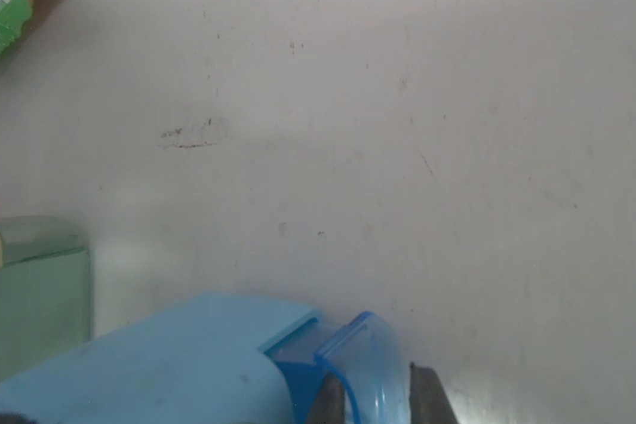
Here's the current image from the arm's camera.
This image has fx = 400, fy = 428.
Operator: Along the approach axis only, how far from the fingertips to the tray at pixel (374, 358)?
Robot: Looks like 0.013 m.
